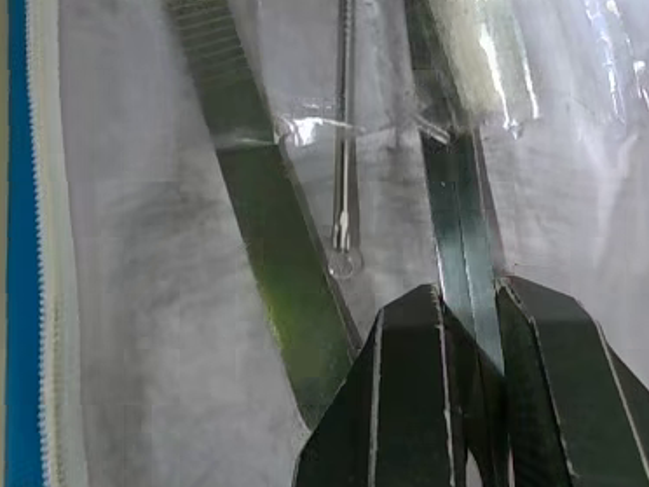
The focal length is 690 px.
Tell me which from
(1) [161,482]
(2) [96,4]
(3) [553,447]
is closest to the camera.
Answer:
(3) [553,447]

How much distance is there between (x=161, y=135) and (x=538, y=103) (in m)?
0.062

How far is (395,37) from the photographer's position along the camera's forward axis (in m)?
0.116

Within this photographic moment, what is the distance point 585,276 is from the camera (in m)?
0.103

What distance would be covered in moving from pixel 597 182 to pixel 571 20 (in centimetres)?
3.1

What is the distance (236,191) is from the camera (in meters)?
0.110

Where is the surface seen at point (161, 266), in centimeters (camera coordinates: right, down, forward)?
(-2.4, 0.3, 10.7)

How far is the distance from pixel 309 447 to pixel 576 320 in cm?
3.3

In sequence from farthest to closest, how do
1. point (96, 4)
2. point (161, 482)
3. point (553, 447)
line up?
1. point (96, 4)
2. point (161, 482)
3. point (553, 447)

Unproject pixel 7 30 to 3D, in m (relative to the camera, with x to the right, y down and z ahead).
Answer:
(-0.055, -0.037, 0.128)

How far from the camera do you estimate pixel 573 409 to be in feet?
0.209

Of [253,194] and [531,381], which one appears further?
[253,194]

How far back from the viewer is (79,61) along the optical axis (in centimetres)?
12.0

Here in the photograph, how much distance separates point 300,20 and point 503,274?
5.6 centimetres

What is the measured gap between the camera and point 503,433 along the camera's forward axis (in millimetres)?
89

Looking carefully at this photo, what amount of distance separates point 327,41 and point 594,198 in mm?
52

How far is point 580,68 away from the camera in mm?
113

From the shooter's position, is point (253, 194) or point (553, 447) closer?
point (553, 447)

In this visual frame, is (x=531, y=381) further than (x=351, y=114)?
No

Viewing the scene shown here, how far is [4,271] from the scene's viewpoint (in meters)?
0.118

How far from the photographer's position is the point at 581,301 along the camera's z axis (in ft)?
0.334

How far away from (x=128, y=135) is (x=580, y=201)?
7.3 centimetres

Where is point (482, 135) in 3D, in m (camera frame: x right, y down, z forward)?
(0.025, -0.017, 0.109)
